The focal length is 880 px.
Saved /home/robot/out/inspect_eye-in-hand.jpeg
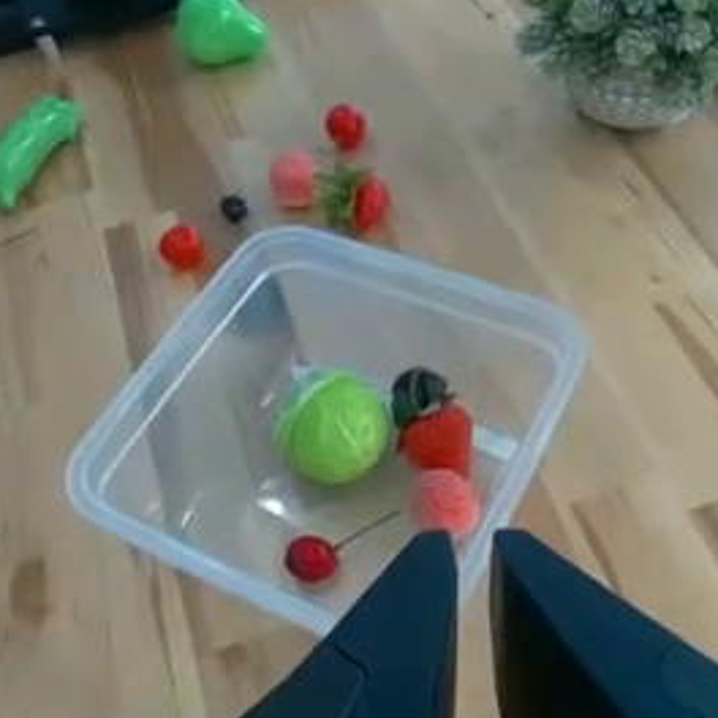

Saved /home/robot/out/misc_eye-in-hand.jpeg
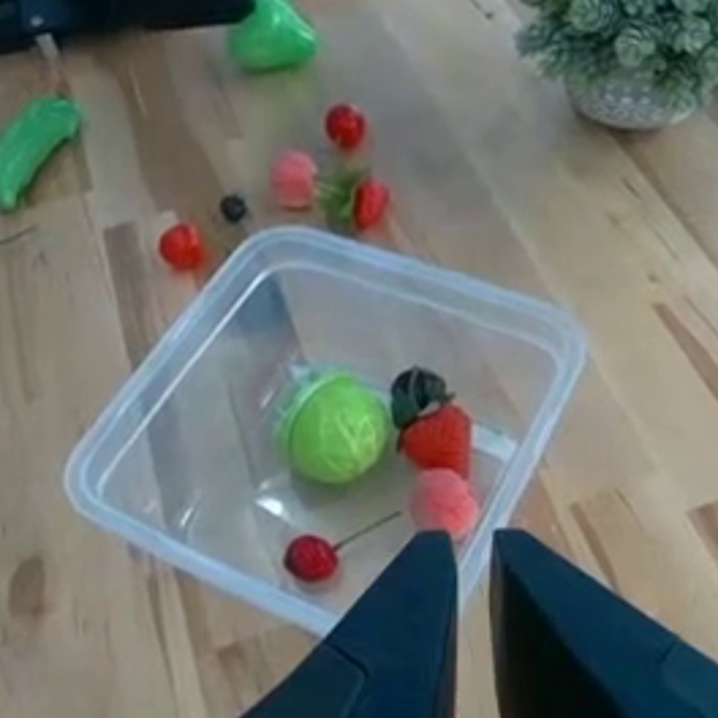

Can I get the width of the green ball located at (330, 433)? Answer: 4.4cm
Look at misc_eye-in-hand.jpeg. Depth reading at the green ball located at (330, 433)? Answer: 38.8cm
